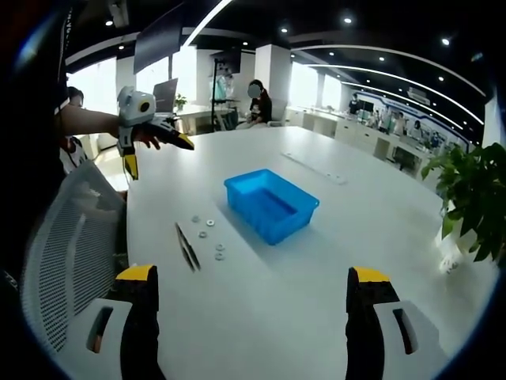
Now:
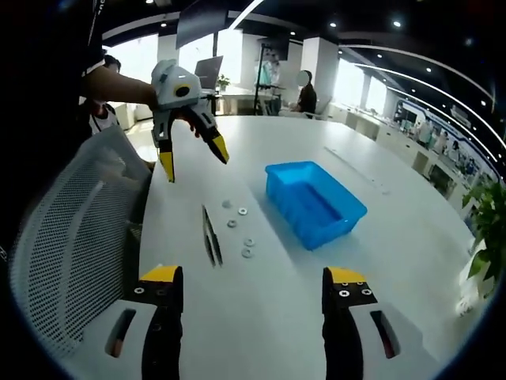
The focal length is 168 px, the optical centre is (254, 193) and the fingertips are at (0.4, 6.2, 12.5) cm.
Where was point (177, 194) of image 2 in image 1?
[150, 214]
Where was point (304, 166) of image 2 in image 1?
[260, 174]
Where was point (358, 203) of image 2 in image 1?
[310, 197]
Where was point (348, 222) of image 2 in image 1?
[303, 215]
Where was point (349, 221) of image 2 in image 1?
[305, 214]
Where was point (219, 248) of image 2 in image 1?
[195, 256]
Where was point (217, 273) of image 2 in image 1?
[195, 277]
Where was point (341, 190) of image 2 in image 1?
[294, 189]
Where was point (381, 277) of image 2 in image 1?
[346, 257]
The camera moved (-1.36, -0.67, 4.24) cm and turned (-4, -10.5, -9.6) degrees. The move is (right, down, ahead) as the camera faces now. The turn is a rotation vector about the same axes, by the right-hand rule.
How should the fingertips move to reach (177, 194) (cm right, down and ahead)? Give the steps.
Match in image 1: (150, 214)
Lens distortion: too large to triangulate
Depth ≈ 30.1 cm
Right of the camera ≈ -15.0 cm
Down from the camera ≈ 0.1 cm
From the fingertips = (right, down, depth) - fingertips = (-15.0, 0.1, 30.1) - (0.4, 6.2, 12.5) = (-15.4, -6.1, 17.6) cm
Between the fingers? no
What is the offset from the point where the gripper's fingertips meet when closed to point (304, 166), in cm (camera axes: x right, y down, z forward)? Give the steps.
Match in image 1: (260, 174)
Lens distortion: small
Corrected for the turn = (260, 174) rotated by (4, 10.5, 9.6) degrees = (296, 165)
Shift in x = 296 - 304 = -8 px, too small to triangulate
Depth ≈ 33.4 cm
Right of the camera ≈ 10.4 cm
Down from the camera ≈ -5.6 cm
From the fingertips = (right, down, depth) - fingertips = (10.4, -5.6, 33.4) - (0.4, 6.2, 12.5) = (10.0, -11.8, 20.9) cm
Between the fingers? no
